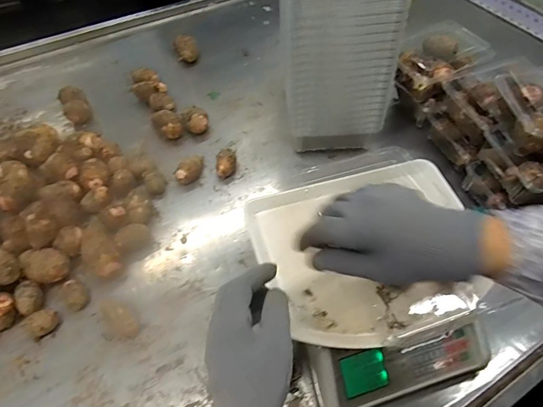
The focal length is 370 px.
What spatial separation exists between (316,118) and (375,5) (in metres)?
0.199

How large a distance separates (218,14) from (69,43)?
396mm

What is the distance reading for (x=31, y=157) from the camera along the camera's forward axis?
68.9cm

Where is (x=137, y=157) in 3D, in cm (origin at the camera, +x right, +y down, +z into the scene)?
(-25.3, -8.7, 70.7)

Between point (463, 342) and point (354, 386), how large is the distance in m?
0.162

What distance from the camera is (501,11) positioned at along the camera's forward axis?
1022mm

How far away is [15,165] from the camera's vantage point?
2.147 ft

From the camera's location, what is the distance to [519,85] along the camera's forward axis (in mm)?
534

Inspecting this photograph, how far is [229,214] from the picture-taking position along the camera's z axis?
66.8 cm

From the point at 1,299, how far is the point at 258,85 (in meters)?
0.635

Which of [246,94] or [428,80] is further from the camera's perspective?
[246,94]

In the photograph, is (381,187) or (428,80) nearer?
(381,187)

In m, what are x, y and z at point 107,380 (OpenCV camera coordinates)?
(-0.224, 0.243, 0.513)

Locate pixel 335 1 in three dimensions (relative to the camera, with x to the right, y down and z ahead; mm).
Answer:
(92, -289, 537)

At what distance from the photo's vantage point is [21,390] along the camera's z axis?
50.7 centimetres

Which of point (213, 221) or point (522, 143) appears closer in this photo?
point (522, 143)

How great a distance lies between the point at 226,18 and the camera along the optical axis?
1043 millimetres

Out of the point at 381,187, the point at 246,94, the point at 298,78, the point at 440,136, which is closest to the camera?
the point at 381,187

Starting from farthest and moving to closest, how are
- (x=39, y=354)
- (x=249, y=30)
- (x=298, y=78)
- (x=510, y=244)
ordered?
(x=249, y=30) → (x=298, y=78) → (x=39, y=354) → (x=510, y=244)

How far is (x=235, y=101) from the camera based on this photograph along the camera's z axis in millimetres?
838

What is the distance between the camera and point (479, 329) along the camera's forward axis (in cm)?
49.7

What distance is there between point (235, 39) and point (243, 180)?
1.593 ft

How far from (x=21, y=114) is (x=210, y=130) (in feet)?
1.373
